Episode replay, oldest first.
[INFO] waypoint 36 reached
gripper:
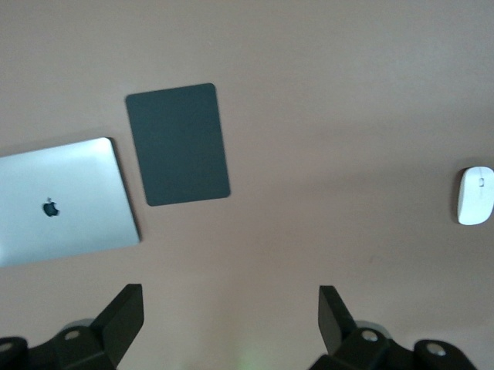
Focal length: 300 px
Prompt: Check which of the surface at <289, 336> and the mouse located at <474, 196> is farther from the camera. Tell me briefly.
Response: The surface at <289, 336> is further away.

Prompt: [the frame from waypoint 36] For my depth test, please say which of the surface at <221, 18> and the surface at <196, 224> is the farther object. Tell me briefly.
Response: The farther one is the surface at <196, 224>.

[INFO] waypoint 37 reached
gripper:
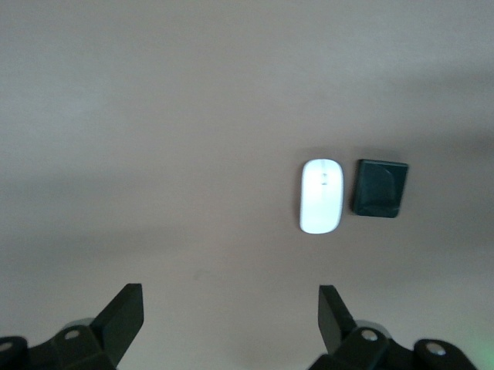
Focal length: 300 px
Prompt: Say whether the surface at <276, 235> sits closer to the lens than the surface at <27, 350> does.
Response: no

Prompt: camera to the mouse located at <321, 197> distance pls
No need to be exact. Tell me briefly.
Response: It's 421 mm away.

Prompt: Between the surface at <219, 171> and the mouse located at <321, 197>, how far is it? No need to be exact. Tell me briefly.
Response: Around 150 mm.

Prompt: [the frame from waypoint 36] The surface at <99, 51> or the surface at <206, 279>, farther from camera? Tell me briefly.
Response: The surface at <206, 279> sits farther back.

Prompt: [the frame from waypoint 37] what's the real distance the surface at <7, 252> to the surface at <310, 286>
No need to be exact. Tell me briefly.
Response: Best guess: 454 mm.

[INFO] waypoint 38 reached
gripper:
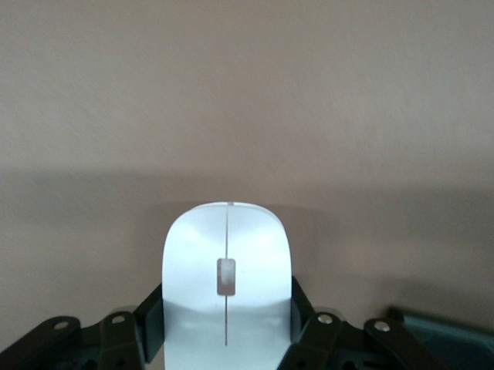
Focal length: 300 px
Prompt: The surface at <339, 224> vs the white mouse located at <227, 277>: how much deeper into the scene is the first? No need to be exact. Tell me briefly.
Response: Close to 48 mm.

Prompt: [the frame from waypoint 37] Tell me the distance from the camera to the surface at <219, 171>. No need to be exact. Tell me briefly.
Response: Roughly 426 mm from the viewpoint.

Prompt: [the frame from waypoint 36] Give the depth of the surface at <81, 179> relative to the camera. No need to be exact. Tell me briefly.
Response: Maybe 555 mm.

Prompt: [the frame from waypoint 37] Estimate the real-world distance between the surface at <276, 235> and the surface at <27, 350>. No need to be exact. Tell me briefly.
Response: That's roughly 372 mm.

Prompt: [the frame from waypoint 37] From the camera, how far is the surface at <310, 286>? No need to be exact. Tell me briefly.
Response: Close to 479 mm.

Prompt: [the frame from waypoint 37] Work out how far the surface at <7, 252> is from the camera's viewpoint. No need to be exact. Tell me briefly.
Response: Roughly 426 mm.

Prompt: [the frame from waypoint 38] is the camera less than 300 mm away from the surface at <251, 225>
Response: yes

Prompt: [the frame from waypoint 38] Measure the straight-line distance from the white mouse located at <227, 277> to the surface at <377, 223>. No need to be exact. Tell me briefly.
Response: 97 mm or so.

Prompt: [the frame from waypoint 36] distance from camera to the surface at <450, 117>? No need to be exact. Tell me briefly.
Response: 531 mm, roughly.

